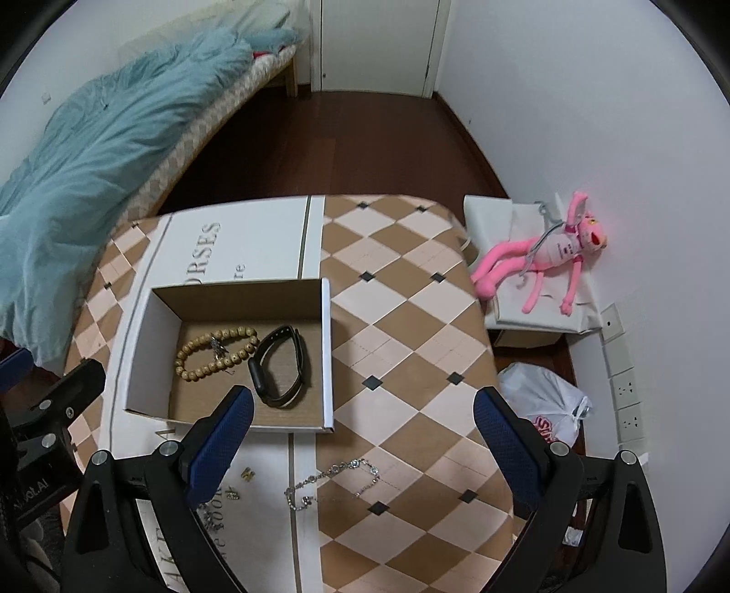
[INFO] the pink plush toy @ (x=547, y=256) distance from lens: 24.2 inches.
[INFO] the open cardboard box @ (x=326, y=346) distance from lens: 7.8 inches.
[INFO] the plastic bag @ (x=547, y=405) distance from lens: 20.7 inches.
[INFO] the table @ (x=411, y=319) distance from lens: 11.5 inches.
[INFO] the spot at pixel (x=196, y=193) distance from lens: 40.2 inches.
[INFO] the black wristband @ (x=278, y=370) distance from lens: 10.0 inches.
